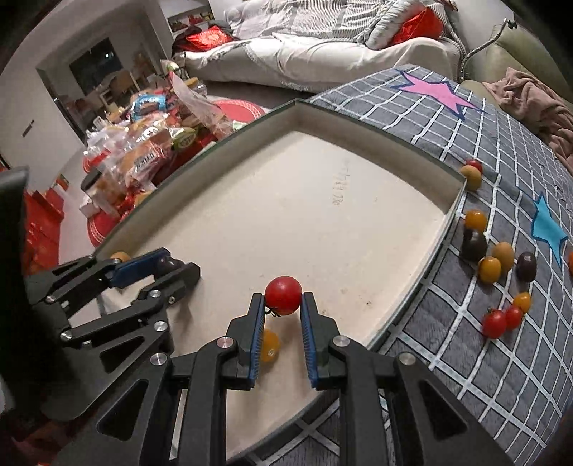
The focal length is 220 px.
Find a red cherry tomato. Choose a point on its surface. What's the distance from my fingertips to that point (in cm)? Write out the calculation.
Where the fingertips would meet: at (282, 305), depth ≈ 12.9 cm
Red cherry tomato: at (283, 291), depth ≈ 11.4 cm
Ahead = object depth - fingertip depth = 11.4 - 12.9 = -1.5 cm
Right of the fingertips ≈ 0.0 cm
Down from the fingertips ≈ -1.2 cm
Distance = √(ahead² + right² + down²) = √((-1.5)² + 0.0² + (-1.2)²) = 1.9 cm
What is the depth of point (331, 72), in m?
0.854
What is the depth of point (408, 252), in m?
0.145
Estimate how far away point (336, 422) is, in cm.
10.1
